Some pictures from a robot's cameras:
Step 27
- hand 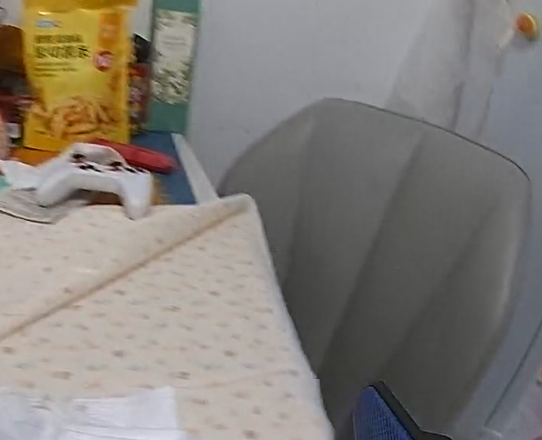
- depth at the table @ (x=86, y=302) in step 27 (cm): 40.1
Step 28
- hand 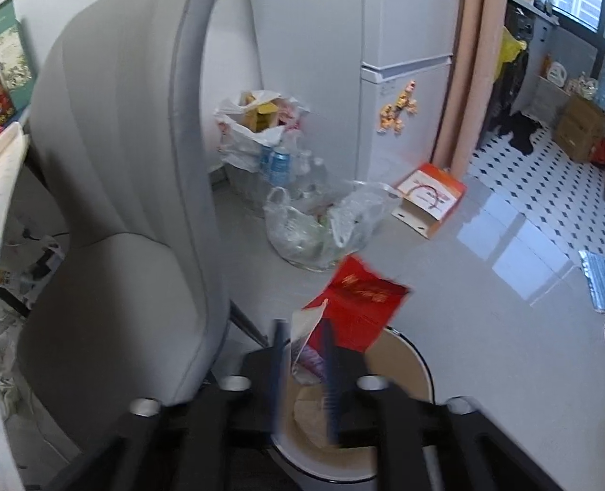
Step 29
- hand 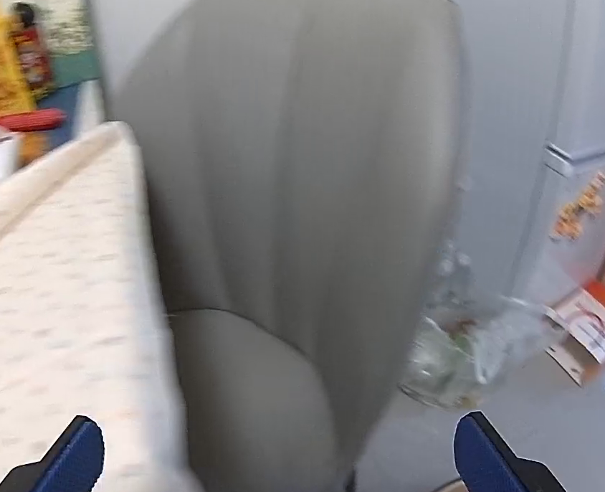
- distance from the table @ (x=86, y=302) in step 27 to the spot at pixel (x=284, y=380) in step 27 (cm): 19.0
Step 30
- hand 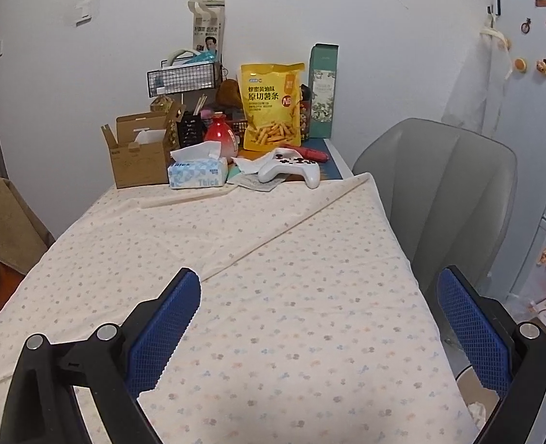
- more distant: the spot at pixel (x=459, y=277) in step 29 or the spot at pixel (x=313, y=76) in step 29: spot at pixel (x=459, y=277) in step 29
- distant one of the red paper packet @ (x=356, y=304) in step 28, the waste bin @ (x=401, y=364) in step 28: waste bin
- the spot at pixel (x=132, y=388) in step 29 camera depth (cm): 21.6
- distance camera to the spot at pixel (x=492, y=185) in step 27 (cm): 54.7
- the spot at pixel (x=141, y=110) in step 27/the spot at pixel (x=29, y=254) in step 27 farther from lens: spot at pixel (x=141, y=110) in step 27
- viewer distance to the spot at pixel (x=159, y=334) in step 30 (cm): 8.5
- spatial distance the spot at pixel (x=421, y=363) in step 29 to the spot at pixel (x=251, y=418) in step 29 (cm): 52.6
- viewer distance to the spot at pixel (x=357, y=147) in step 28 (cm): 83.7
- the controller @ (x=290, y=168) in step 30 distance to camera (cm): 72.1
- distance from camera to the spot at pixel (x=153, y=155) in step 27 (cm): 73.5
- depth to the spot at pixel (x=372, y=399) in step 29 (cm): 42.5
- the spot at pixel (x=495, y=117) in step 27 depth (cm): 107.8
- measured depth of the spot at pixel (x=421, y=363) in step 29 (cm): 92.4
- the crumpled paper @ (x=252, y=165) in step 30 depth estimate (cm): 78.7
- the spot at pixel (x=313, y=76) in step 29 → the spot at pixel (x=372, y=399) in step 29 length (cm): 34.3
